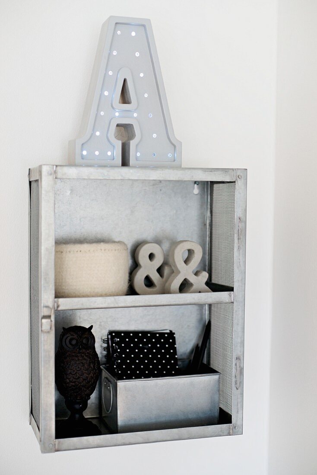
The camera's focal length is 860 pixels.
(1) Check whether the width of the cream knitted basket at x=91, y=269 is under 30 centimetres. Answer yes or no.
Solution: yes
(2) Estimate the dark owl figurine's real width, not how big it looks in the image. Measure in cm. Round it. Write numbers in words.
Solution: eight centimetres
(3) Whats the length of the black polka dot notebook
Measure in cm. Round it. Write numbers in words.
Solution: fourteen centimetres
